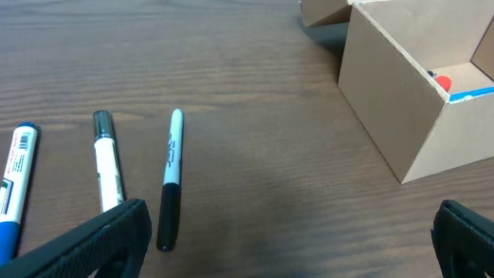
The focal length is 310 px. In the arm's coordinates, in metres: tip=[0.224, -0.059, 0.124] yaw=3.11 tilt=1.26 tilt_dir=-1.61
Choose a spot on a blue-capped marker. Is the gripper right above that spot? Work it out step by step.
Blue-capped marker: at (1, 243)
Where the gripper would land: below the image
Error right in the image ~ -0.184 m
Error up in the image ~ 0.036 m
Image right, in the arm's axes = (cos(yaw), sin(yaw)) = (cos(3.11), sin(3.11)) = (-1.000, 0.032)
Image up, in the arm's axes = (-sin(yaw), cos(yaw)) = (-0.032, -1.000)
Move = error right * image right + error up * image up = -0.184 * (-1.000, 0.032) + 0.036 * (-0.032, -1.000) = (0.183, -0.042) m
Target = tip + move = (0.224, -0.059) + (0.183, -0.042) = (0.407, -0.101) m
Distance to move = sqrt(0.183**2 + (-0.042)**2) = 0.188 m
Lined up (within 0.02 m)? 0.188 >= 0.02, so no
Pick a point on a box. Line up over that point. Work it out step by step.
Box: at (482, 35)
Where the gripper would land: below the image
Error right in the image ~ 0.231 m
Error up in the image ~ 0.278 m
Image right, in the arm's axes = (cos(yaw), sin(yaw)) = (cos(3.11), sin(3.11)) = (-1.000, 0.032)
Image up, in the arm's axes = (-sin(yaw), cos(yaw)) = (-0.032, -1.000)
Move = error right * image right + error up * image up = 0.231 * (-1.000, 0.032) + 0.278 * (-0.032, -1.000) = (-0.240, -0.271) m
Target = tip + move = (0.224, -0.059) + (-0.240, -0.271) = (-0.016, -0.330) m
Distance to move = sqrt((-0.240)**2 + (-0.271)**2) = 0.362 m
Lined up already (within 0.02 m)? 0.362 >= 0.02, so no
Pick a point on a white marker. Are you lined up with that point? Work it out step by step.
White marker: at (109, 176)
Where the gripper would land: below the image
Error right in the image ~ -0.135 m
Error up in the image ~ 0.088 m
Image right, in the arm's axes = (cos(yaw), sin(yaw)) = (cos(3.11), sin(3.11)) = (-1.000, 0.032)
Image up, in the arm's axes = (-sin(yaw), cos(yaw)) = (-0.032, -1.000)
Move = error right * image right + error up * image up = -0.135 * (-1.000, 0.032) + 0.088 * (-0.032, -1.000) = (0.132, -0.092) m
Target = tip + move = (0.224, -0.059) + (0.132, -0.092) = (0.356, -0.151) m
Distance to move = sqrt(0.132**2 + (-0.092)**2) = 0.161 m
Lined up (within 0.02 m)? 0.161 >= 0.02, so no
